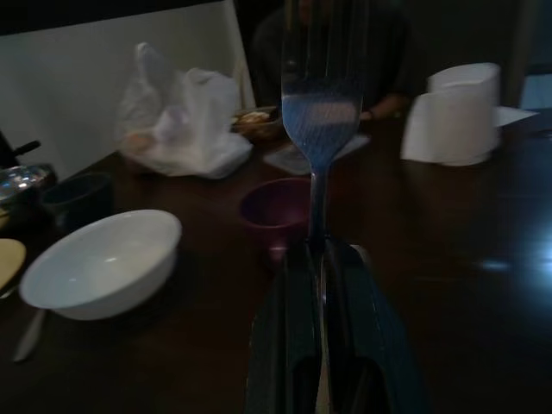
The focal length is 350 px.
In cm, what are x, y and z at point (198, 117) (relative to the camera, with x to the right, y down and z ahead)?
(-12.5, -14.3, 57.8)

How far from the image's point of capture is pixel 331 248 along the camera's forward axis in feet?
0.305

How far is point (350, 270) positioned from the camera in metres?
0.082

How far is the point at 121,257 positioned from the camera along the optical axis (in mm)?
416

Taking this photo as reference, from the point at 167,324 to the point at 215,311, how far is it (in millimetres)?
45

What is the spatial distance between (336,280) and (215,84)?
0.575 meters

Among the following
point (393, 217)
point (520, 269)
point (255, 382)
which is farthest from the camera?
point (393, 217)

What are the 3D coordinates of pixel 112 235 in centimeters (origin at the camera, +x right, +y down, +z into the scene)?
(-19.5, 3.8, 42.3)

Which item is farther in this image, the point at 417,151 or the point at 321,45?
the point at 417,151

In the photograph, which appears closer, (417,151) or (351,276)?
(351,276)

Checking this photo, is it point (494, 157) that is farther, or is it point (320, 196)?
point (494, 157)

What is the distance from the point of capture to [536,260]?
1.005 feet

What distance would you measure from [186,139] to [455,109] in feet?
1.317

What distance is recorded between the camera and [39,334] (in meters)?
0.344

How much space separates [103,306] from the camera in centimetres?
30.5

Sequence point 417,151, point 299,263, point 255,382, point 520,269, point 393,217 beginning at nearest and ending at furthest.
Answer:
point 255,382 < point 299,263 < point 520,269 < point 393,217 < point 417,151

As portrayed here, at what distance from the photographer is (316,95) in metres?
0.102

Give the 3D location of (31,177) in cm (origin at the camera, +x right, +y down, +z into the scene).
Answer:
(-41.6, -4.7, 60.0)

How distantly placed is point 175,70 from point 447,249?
0.591 meters

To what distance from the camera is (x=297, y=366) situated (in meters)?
0.061

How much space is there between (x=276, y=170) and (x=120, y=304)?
0.329m

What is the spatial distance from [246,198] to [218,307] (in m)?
0.116

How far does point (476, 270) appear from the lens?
1.014 ft
